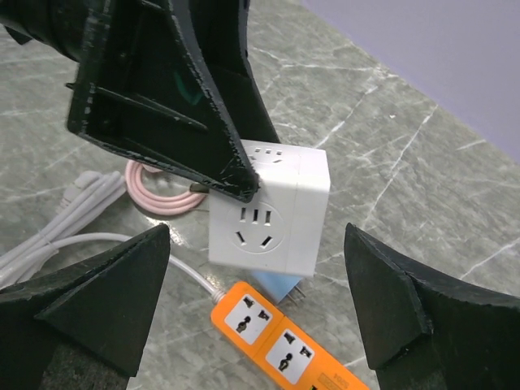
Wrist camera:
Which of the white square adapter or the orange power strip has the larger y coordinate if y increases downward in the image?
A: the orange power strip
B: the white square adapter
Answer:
A
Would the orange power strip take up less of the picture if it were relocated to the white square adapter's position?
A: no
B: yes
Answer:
A
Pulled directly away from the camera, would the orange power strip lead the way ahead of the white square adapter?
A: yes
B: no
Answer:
A
